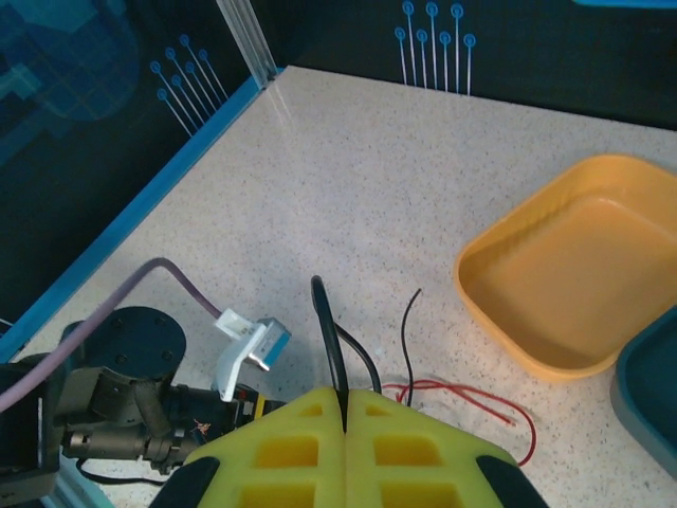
Prompt: Taking the teal container located at [650, 391] as the closer one, how much farther is the spot at pixel [347, 307]?
Response: ~12.7 centimeters

Prompt: closer one? the spot at pixel [39, 203] / the spot at pixel [170, 330]
Response: The spot at pixel [170, 330]

Prompt: What depth does the camera see the spot at pixel [304, 257] at?
Response: ~54.7 centimeters

Prompt: Is it the spot at pixel [169, 257] or the spot at pixel [464, 434] that's farther from the camera?
Response: The spot at pixel [169, 257]

Prompt: What's the distance between the teal container located at [650, 391] and the spot at pixel [565, 464]?
Response: ~10.1 centimeters

Prompt: distance from the spot at pixel [39, 203] to the spot at pixel [304, 257]?
Response: ~40.7 centimeters

Prompt: Could you estimate how far the spot at pixel [565, 464] is from the camera?
Response: ~35.5 centimeters

